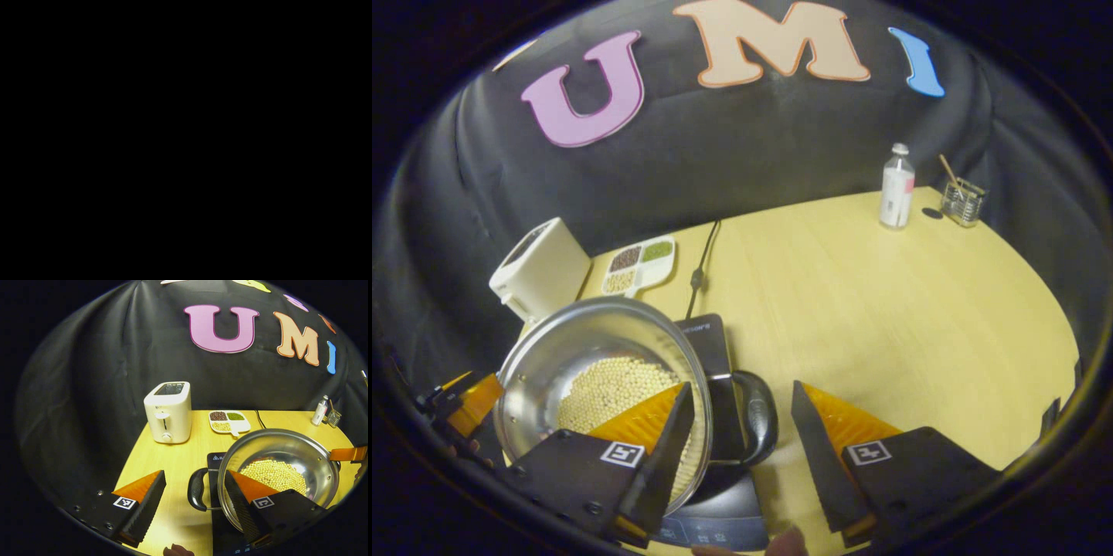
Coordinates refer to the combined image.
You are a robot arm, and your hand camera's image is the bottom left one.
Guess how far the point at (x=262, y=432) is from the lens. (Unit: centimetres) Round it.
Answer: Maybe 19 cm.
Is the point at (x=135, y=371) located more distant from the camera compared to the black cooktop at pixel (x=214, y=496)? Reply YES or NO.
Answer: YES
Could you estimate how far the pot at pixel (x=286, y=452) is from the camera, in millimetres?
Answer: Roughly 187 mm from the viewpoint.
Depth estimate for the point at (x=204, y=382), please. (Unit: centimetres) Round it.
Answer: Looks like 50 cm.
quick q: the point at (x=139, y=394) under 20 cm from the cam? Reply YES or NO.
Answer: NO
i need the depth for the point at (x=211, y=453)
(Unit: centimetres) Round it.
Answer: I'd say 27 cm.
